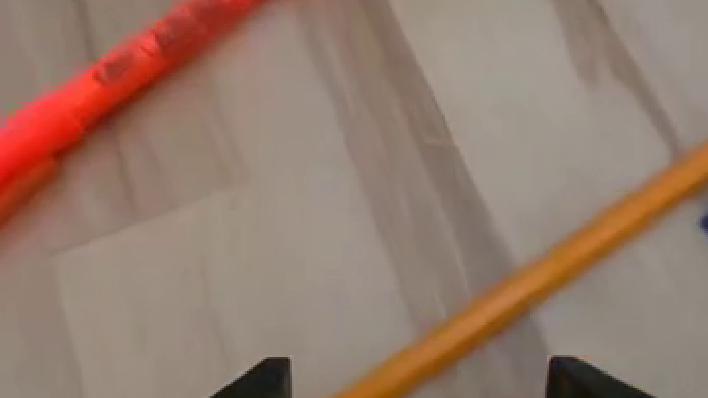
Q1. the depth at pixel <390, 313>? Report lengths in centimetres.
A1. 13.7 cm

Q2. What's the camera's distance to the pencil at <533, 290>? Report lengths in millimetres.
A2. 135 mm

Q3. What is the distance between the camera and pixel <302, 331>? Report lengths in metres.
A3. 0.136 m

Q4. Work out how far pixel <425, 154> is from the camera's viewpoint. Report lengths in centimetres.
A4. 15.1 cm

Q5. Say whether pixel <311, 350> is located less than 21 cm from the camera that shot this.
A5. yes

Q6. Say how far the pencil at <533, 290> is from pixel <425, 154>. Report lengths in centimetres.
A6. 3.9 cm

